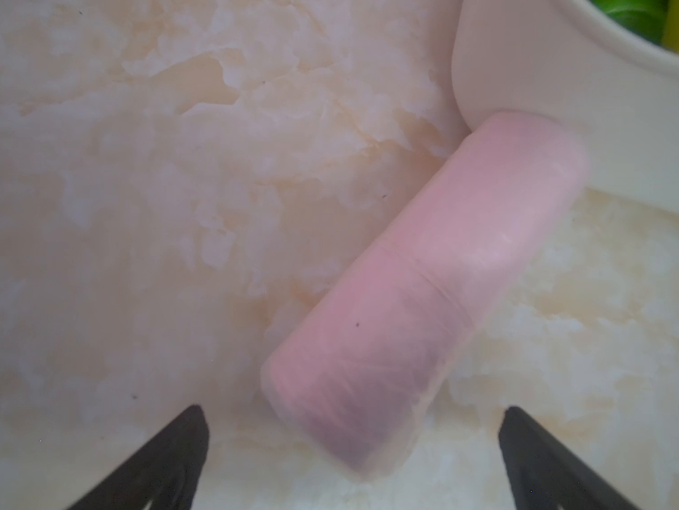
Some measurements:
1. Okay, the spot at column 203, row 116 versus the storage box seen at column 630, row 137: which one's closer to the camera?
Looking at the spot at column 203, row 116 and the storage box seen at column 630, row 137, the camera sits closer to the storage box seen at column 630, row 137.
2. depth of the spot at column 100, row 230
In camera coordinates, the spot at column 100, row 230 has a depth of 13.9 cm.
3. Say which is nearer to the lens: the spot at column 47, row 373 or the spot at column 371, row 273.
Looking at the spot at column 47, row 373 and the spot at column 371, row 273, what sits nearer the lens is the spot at column 371, row 273.
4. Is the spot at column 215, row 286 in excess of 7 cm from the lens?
Yep.
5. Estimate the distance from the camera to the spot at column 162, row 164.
The depth of the spot at column 162, row 164 is 14.5 cm.
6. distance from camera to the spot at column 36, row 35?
The range from the camera to the spot at column 36, row 35 is 15.3 cm.
